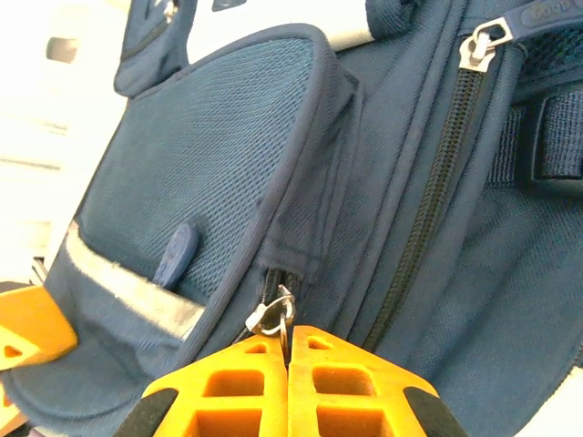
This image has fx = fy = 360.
The student bag at pixel <210, 155> and the point at <390, 258> sit about 2.8 in from each other.
The photo places the point at <390, 258> at a depth of 4.8 in.
Between the point at <51, 309> and the point at <486, 95>, the more distant from the lens is the point at <51, 309>.
Of the pair the point at <285, 200> and the student bag at pixel <210, 155>, the one farther out is the student bag at pixel <210, 155>.
